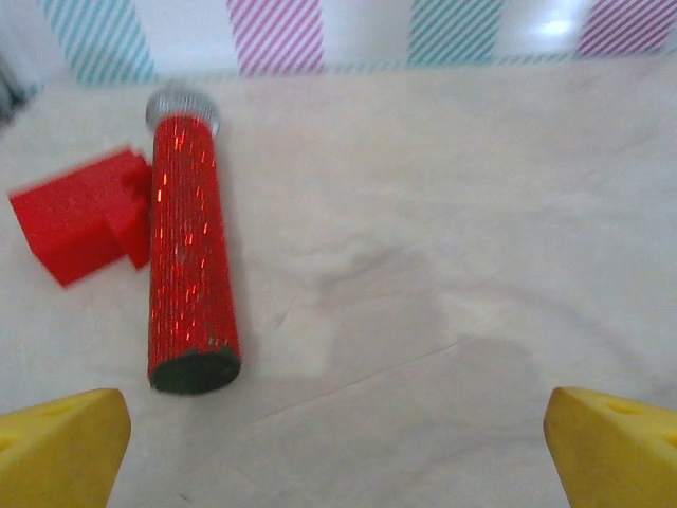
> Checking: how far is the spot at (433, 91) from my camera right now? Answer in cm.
37.3 cm
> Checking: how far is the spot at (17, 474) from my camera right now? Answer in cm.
6.3 cm
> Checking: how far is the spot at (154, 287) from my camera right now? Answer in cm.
19.3 cm
